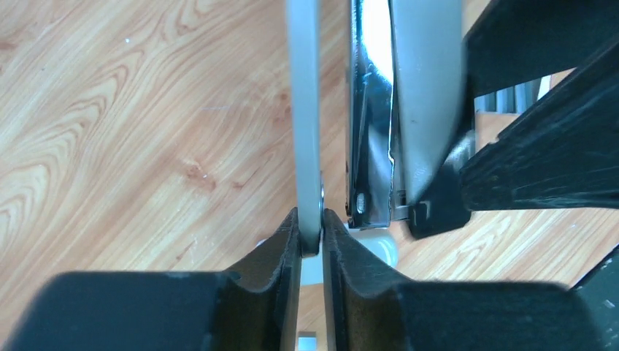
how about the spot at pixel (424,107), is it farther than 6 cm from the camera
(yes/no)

yes

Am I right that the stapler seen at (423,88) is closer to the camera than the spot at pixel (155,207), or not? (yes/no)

yes

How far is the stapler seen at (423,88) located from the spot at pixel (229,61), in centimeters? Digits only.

18.4

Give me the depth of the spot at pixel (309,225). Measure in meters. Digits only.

0.112

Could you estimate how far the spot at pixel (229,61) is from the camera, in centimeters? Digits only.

24.4

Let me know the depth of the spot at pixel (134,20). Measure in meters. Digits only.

0.240

